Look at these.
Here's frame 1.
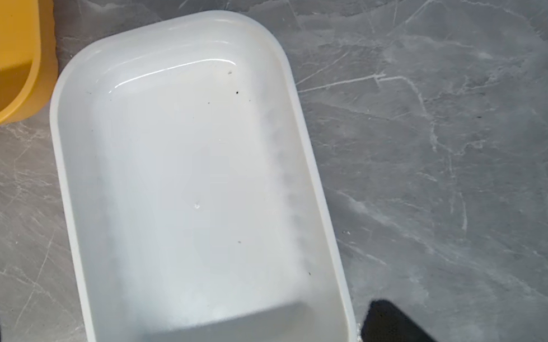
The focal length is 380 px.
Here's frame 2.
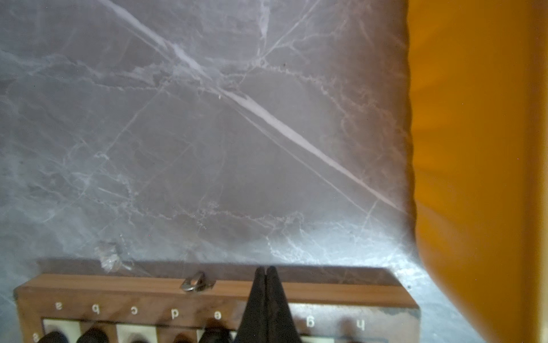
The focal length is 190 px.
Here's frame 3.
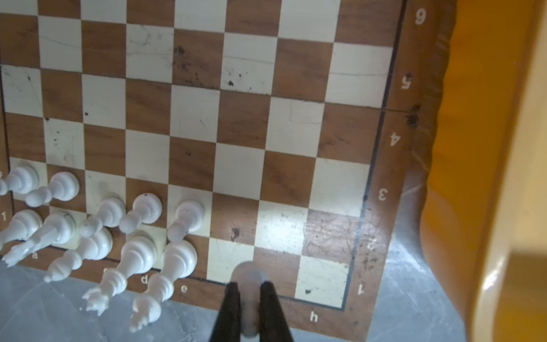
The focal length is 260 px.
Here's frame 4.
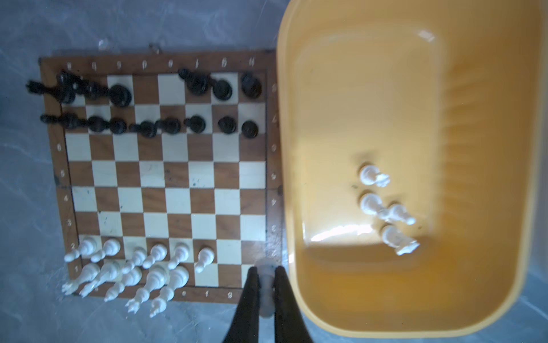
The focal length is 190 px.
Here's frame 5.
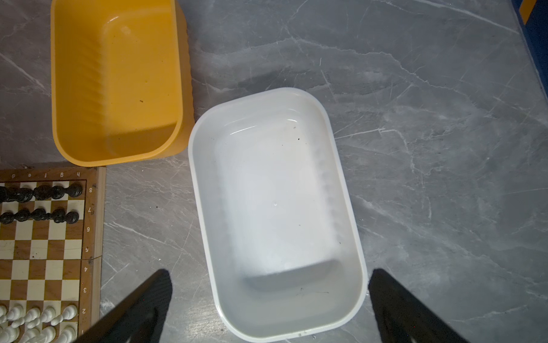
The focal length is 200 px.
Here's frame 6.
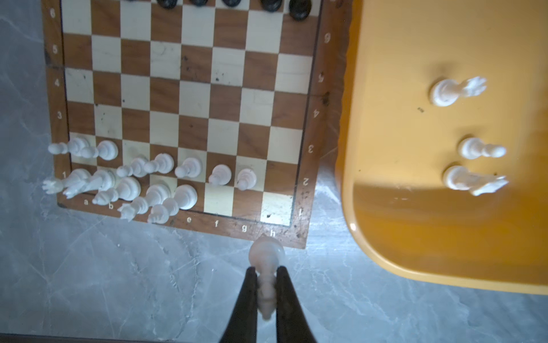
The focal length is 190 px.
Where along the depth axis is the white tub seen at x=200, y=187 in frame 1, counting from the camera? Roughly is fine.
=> 0.30 m.
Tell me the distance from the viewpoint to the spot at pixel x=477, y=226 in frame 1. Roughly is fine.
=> 0.35 m.
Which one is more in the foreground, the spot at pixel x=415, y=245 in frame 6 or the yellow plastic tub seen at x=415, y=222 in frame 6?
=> The spot at pixel x=415, y=245 in frame 6.
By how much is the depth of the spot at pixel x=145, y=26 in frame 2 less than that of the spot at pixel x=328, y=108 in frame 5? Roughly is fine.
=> 0.19 m.
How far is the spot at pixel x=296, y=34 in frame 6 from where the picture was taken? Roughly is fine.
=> 0.14 m.
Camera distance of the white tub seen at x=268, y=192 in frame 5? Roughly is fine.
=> 0.29 m.
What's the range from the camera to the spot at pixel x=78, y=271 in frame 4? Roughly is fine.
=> 0.22 m.
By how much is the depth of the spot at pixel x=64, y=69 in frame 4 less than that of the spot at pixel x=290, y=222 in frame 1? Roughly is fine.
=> 0.13 m.
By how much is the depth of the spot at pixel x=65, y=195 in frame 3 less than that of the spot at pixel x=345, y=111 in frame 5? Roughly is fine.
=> 0.15 m.
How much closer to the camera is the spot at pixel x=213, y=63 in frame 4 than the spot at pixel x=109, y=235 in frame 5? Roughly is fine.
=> 0.12 m.
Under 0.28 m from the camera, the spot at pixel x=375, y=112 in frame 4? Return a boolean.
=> True
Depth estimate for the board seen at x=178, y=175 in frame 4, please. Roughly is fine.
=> 0.19 m.
